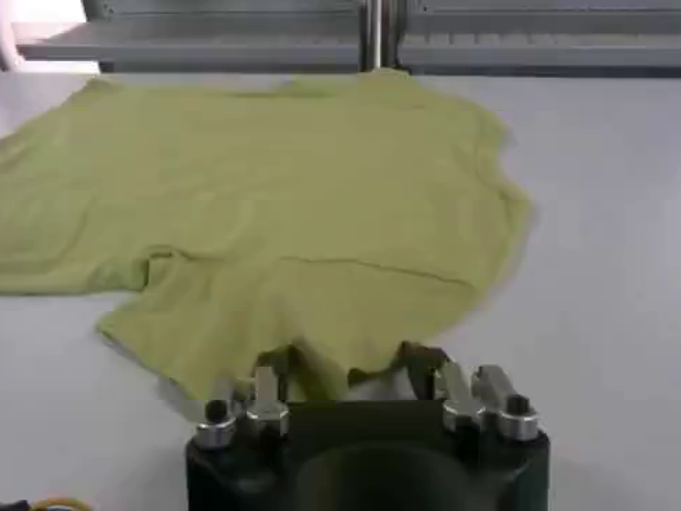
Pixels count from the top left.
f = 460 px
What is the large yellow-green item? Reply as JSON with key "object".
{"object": "shirt"}
Which of point [171, 102] and point [96, 354] is at the greater distance from the camera? Format: JSON
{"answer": "point [171, 102]"}
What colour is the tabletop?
Light grey
Between point [451, 320] and point [337, 45], how much farther out is the latter, in mm? Roughly is fine. Format: JSON
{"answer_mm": 809}
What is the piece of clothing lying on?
A table
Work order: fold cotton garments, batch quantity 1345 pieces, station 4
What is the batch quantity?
1345 pieces
How far away from the viewer does point [570, 461] sit, in mm? Roughly is fine. Format: JSON
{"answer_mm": 194}
Could you figure out which of point [452, 59] and the T-shirt near [307, 181] is farther away? Format: JSON
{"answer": "point [452, 59]"}
